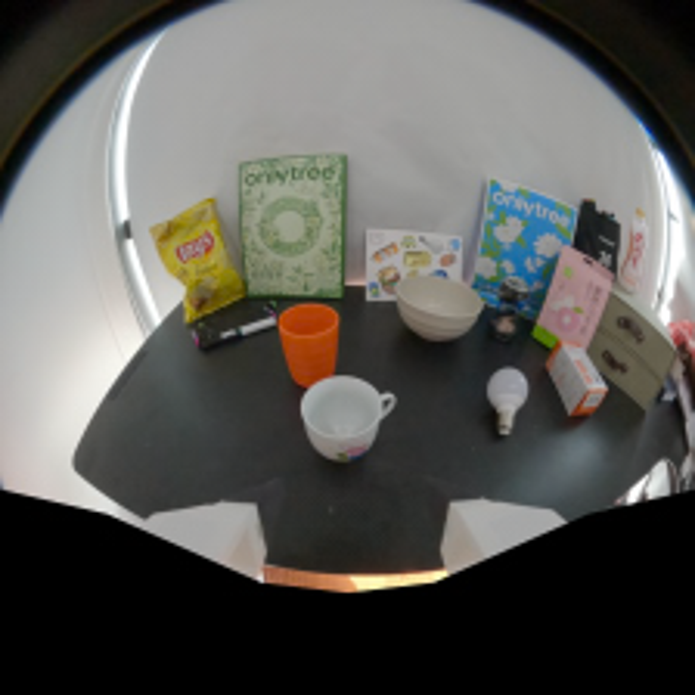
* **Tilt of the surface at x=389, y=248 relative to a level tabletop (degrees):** 74
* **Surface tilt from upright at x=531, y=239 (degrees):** 1
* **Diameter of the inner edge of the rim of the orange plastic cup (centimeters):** 6.6
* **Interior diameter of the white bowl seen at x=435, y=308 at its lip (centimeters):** 13.8
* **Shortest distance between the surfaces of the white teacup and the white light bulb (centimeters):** 11.9
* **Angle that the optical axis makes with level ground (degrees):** 38
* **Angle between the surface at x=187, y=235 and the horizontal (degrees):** 70
